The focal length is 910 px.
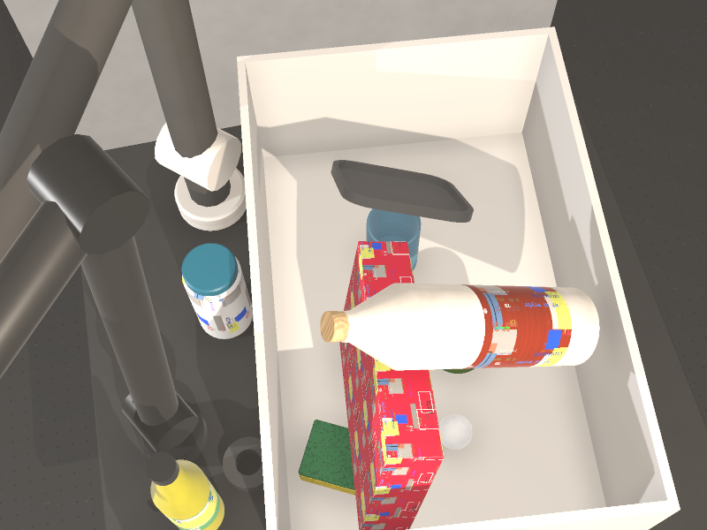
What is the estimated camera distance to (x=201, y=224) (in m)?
1.251

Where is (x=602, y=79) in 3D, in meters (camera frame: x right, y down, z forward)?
(0.600, -0.447, 2.189)

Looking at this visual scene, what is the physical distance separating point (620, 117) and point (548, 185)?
3.376ft

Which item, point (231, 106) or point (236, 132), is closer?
point (236, 132)

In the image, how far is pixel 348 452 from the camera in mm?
1091

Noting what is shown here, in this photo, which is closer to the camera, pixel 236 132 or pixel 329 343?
pixel 329 343

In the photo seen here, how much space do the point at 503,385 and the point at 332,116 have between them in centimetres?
42.9

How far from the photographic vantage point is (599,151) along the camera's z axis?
6.891 ft

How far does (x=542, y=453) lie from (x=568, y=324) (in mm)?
231

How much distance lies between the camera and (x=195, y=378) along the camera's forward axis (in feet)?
3.853

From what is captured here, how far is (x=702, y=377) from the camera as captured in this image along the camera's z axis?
1.858 m

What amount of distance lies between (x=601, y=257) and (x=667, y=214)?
1.103 m

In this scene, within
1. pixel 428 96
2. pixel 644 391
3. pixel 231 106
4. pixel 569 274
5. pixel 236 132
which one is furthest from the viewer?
pixel 231 106

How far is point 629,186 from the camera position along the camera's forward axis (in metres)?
2.058

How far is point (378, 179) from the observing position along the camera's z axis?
4.048ft

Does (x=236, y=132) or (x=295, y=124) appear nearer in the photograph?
(x=295, y=124)

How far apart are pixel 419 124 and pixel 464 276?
0.751ft

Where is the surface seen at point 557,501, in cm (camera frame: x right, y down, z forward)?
(24.6, 28.6, 109.7)

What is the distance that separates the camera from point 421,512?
1093 millimetres

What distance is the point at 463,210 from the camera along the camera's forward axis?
1.180 metres

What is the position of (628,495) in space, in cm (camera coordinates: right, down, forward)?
(30.4, 25.5, 100.2)

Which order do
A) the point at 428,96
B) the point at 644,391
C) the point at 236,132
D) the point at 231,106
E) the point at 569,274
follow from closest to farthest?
the point at 644,391 → the point at 569,274 → the point at 428,96 → the point at 236,132 → the point at 231,106

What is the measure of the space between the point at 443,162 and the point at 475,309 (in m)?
0.441
